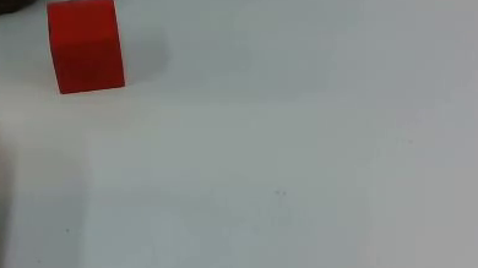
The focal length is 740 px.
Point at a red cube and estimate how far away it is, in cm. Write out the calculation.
Location: (86, 43)
Opposite edges: (51, 49), (119, 40)
Size in pixels = sqrt((119 - 51)**2 + (49 - 40)**2) = 69 px
Physical size ~ 4.8 cm
Depth = focal length * physical size / size in pixels = 740 * 4.8 / 69 = 51.5 cm
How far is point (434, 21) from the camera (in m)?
0.59
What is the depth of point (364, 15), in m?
0.60
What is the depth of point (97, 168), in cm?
50.9
